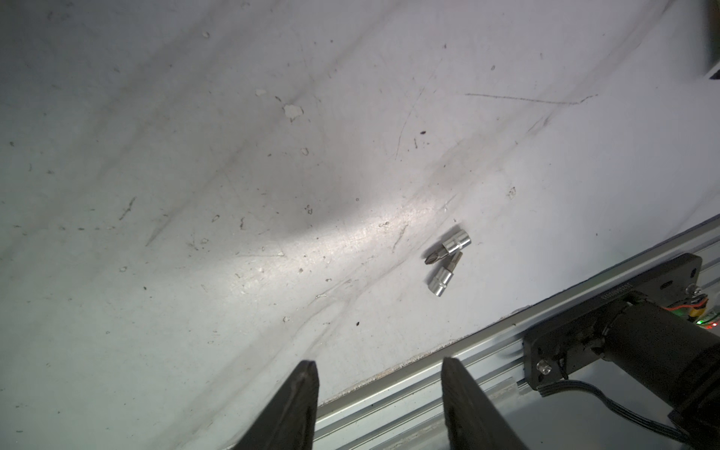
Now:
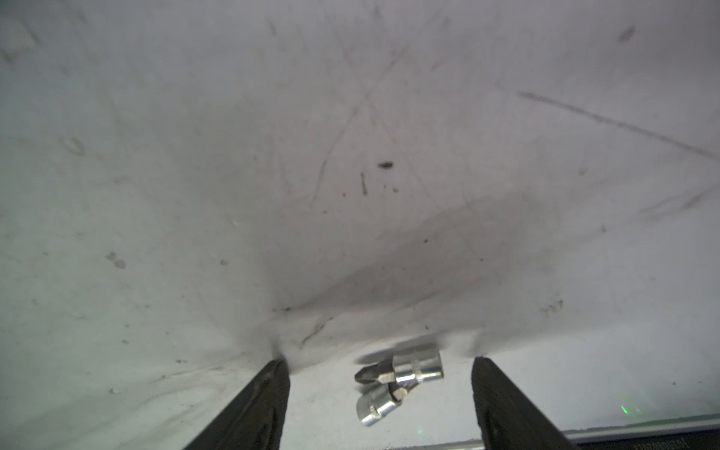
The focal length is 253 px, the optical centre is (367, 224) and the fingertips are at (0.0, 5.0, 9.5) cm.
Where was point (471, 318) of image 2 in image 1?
[475, 209]
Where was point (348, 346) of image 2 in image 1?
[417, 244]
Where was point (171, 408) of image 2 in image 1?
[316, 328]
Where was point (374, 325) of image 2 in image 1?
[429, 225]
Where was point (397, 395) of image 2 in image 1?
[450, 268]
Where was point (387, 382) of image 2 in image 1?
[444, 256]
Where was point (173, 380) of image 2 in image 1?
[321, 299]
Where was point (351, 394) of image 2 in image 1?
[422, 287]
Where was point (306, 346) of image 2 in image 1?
[396, 249]
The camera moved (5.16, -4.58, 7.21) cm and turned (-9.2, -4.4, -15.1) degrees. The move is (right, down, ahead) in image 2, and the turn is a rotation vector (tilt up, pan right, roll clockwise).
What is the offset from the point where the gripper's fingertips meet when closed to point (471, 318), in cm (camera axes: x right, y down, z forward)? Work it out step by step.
In image 1: (475, 209)
Lens distortion: small
Without the rotation = (475, 209) rotated by (9.2, 4.4, 15.1) degrees = (506, 200)
Disparity in y = 200 − 318 = -118 px
Pixels from centre = 200 − 224 = -24 px
Depth = (focal length × move down − pixels from centre × move ahead) / disparity = (253 × (-4.58) − (-24) × 7.21) / (-118) = (-1158.74 − (-173.04)) / (-118) = -985.7 / (-118) = 8.4 cm
Right of the camera ≈ 3.4 cm
Down from the camera ≈ 2.9 cm
From the fingertips = (right, down, depth) − fingertips = (3.4, 2.9, 8.4) − (0.0, 5.0, 9.5) = (3.4, -2.1, -1.1) cm
Between the fingers? no
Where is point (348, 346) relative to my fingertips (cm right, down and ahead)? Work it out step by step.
In image 1: (417, 244)
Lens distortion: small
Without the rotation = (417, 244) rotated by (9.2, 4.4, 15.1) degrees = (435, 219)
Disparity in y = 219 − 346 = -127 px
Pixels from centre = 219 − 224 = -5 px
Depth = (focal length × move down − pixels from centre × move ahead) / disparity = (253 × (-4.58) − (-5) × 7.21) / (-127) = (-1158.74 − (-36.05)) / (-127) = -1122.69 / (-127) = 8.8 cm
Right of the camera ≈ -0.7 cm
Down from the camera ≈ 4.0 cm
From the fingertips = (right, down, depth) − fingertips = (-0.7, 4.0, 8.8) − (0.0, 5.0, 9.5) = (-0.7, -1.0, -0.7) cm
Between the fingers? maybe
